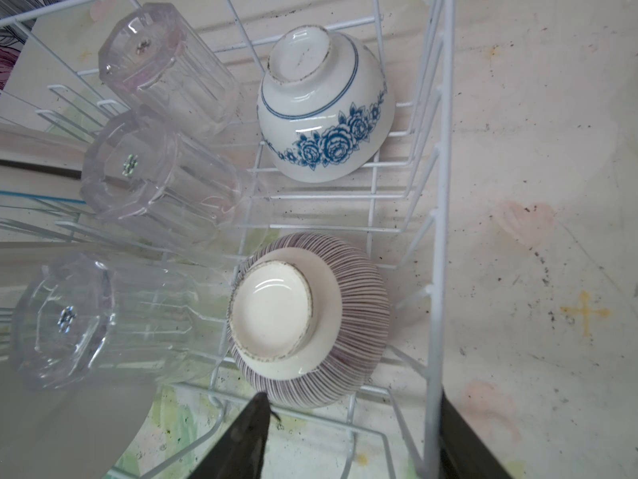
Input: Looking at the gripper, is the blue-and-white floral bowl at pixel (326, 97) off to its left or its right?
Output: Left
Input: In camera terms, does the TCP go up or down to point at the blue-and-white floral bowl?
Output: Up
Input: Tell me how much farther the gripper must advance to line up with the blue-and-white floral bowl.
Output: 5.5 inches
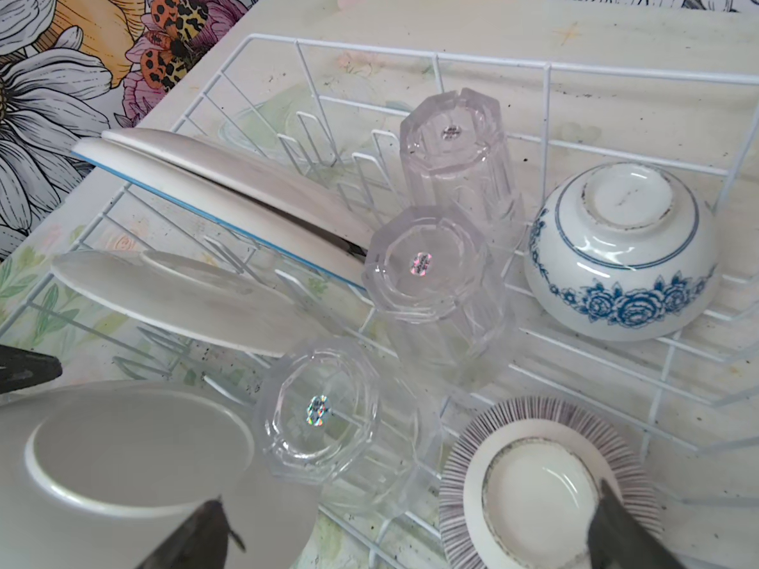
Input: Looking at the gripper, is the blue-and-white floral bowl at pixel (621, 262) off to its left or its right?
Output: Right
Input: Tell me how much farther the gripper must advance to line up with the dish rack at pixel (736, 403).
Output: 5.1 inches
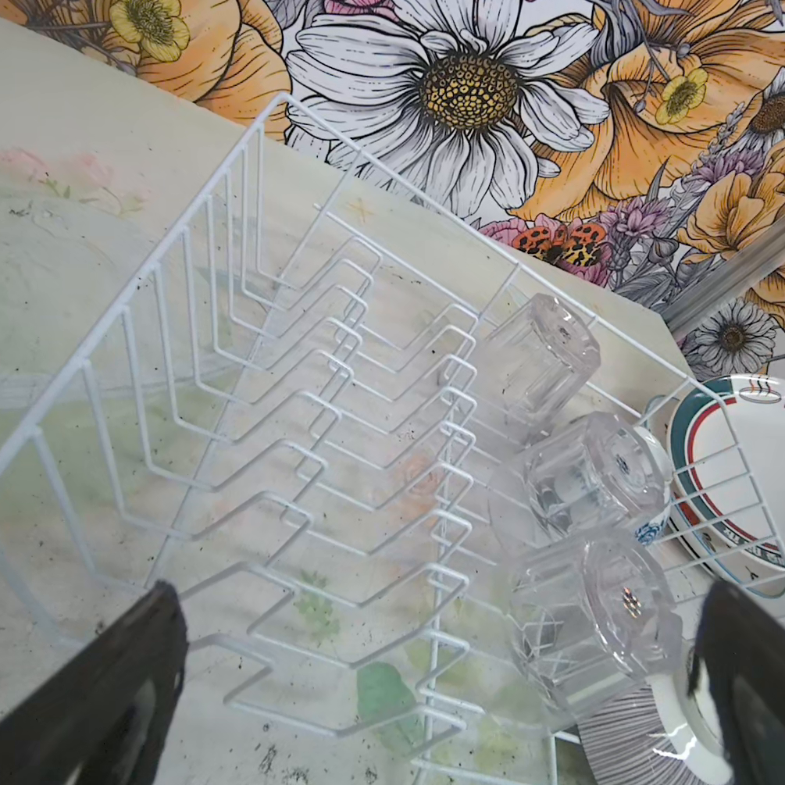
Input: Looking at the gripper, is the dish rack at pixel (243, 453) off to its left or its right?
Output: Left
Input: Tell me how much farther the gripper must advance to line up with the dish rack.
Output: 7.1 inches
